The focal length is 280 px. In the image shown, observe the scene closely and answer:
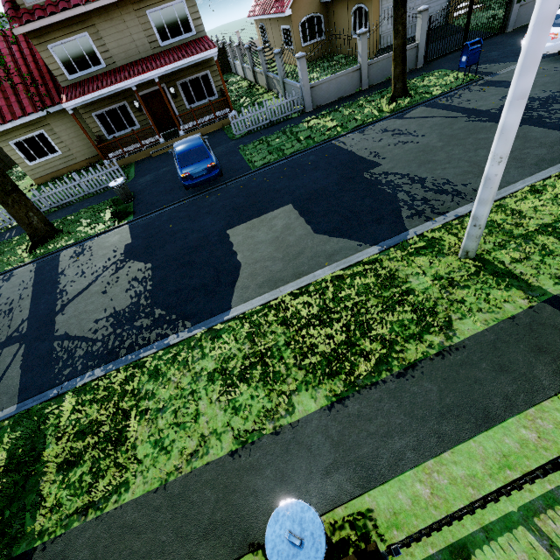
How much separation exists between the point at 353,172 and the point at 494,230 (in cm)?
488

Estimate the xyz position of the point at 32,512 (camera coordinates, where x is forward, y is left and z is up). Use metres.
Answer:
(4.73, 4.18, -3.93)

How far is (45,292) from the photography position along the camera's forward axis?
9.41m

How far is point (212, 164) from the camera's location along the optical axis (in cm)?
1105

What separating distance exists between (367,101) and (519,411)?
1464cm

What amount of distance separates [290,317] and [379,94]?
1349 centimetres

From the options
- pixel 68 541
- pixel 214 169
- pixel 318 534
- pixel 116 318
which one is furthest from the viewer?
pixel 214 169

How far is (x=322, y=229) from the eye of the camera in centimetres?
813

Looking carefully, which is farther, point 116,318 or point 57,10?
point 57,10

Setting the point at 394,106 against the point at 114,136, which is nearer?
the point at 394,106

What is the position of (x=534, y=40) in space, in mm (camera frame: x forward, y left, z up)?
(3479, -3158, 2973)

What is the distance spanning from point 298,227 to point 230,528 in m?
6.95

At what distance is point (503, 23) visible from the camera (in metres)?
15.7

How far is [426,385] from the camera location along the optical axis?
457cm

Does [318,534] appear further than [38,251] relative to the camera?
No

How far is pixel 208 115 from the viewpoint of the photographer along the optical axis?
17.5 metres

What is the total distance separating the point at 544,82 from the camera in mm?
10977

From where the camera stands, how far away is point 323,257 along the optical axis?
736 cm

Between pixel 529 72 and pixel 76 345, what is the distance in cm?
1038

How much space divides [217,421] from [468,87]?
1636cm

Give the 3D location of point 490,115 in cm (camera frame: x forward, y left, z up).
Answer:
(1027, -772, 605)

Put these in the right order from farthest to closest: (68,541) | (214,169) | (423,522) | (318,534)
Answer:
1. (214,169)
2. (68,541)
3. (423,522)
4. (318,534)

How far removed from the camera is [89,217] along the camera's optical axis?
1231cm
